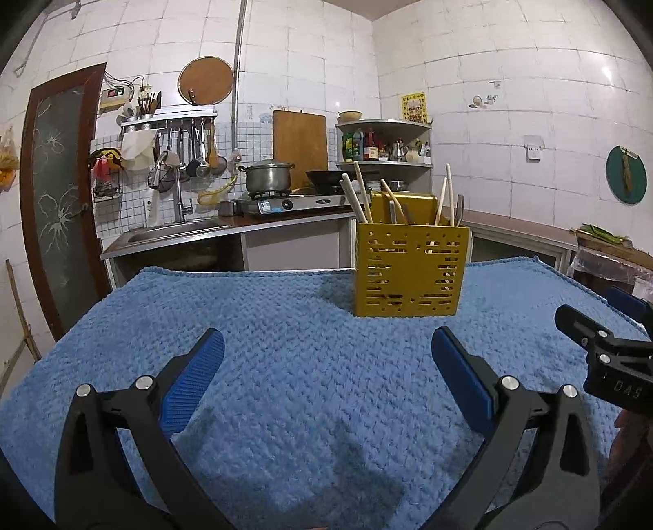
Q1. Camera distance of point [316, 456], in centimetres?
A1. 14.6

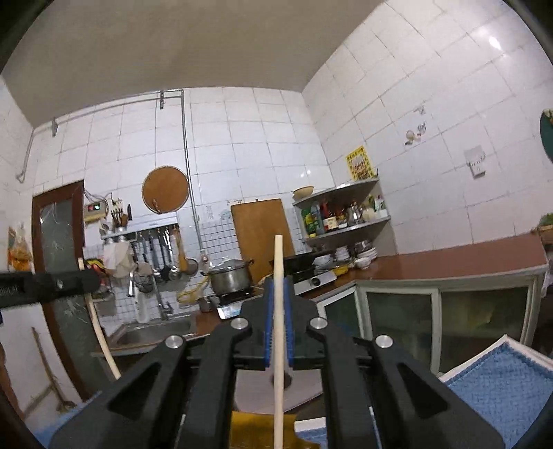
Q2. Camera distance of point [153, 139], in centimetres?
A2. 143.1

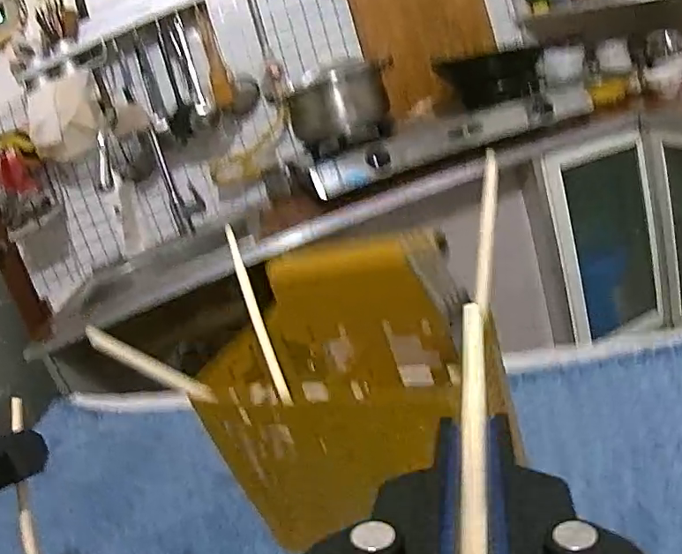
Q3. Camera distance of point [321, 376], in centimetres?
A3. 33.6

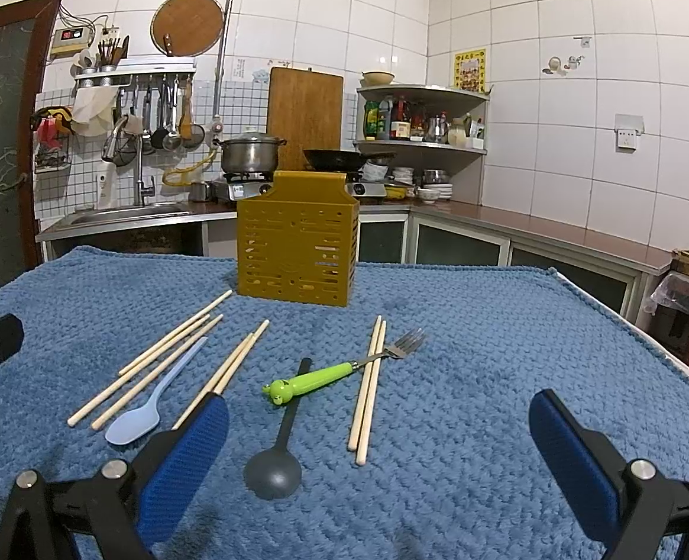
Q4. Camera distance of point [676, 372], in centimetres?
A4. 28.7

